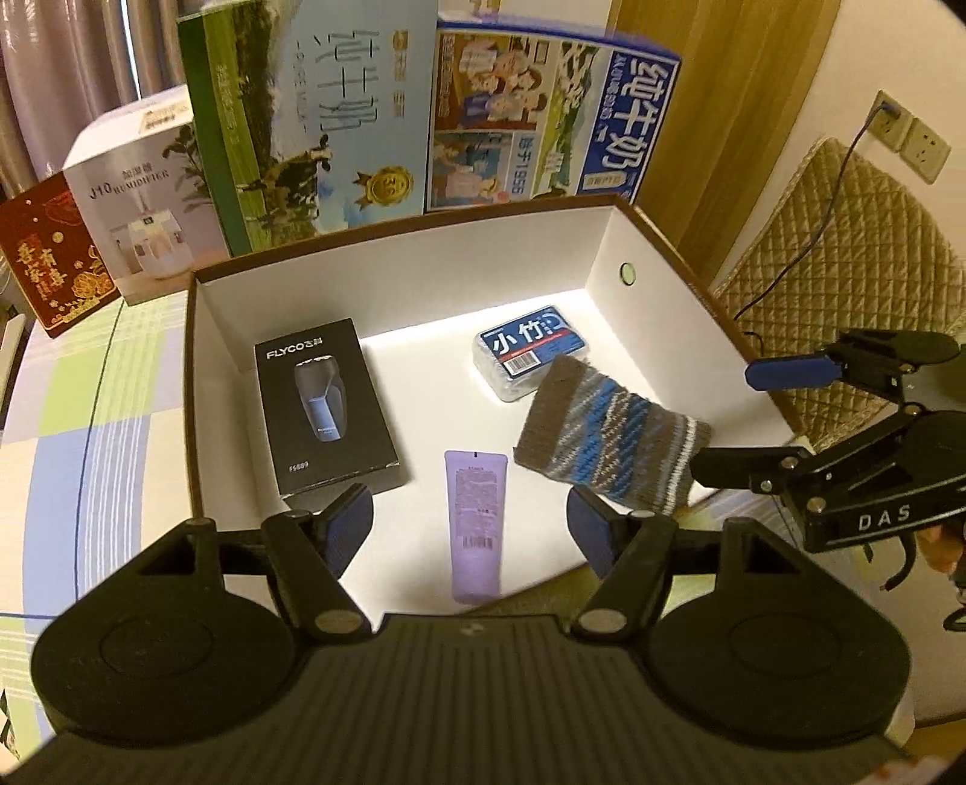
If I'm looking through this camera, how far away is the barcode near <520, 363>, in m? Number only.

0.345

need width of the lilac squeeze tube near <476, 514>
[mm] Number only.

37

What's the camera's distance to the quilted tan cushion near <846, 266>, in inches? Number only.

22.3

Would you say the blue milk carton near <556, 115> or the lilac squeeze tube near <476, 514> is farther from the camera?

blue milk carton

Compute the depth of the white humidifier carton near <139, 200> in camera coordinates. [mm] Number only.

295

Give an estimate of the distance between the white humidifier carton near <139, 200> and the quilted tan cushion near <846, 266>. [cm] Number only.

99.5

